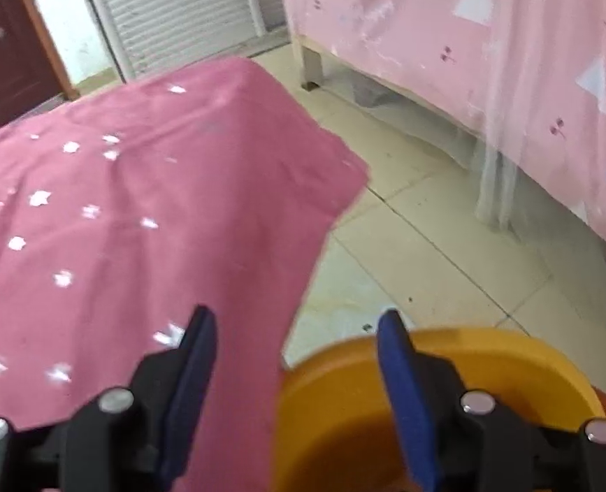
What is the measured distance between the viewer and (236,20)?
6.392 ft

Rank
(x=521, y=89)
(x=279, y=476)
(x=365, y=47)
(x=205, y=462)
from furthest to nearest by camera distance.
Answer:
1. (x=365, y=47)
2. (x=521, y=89)
3. (x=279, y=476)
4. (x=205, y=462)

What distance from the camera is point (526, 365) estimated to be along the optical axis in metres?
0.228

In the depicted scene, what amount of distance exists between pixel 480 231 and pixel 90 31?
232.8cm

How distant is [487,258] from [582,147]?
40.1 centimetres

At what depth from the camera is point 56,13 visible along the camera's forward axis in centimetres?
190.0

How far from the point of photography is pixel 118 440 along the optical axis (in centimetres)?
6.8

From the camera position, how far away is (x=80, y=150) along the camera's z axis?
25.2cm

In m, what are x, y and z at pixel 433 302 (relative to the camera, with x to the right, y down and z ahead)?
(0.310, 0.137, 0.995)

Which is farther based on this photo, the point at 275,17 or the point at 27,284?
the point at 275,17

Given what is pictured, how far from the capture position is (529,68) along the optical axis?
0.774 m

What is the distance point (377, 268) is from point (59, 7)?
2.248 m

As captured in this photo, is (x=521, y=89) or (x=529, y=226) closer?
(x=521, y=89)

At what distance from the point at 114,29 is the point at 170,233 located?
1.958 m

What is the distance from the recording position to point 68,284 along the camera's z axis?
0.571 feet

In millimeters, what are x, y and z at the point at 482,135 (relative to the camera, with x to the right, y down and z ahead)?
(438, -264, 959)

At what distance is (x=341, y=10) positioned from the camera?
1.230 meters

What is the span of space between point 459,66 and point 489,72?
10.2cm

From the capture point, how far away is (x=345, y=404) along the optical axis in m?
0.279

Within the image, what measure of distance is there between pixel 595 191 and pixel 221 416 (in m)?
0.861

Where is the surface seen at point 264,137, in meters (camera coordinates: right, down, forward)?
(-0.023, -0.066, 0.256)

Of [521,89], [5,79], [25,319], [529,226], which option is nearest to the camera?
[25,319]

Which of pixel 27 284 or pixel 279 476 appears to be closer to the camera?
pixel 27 284
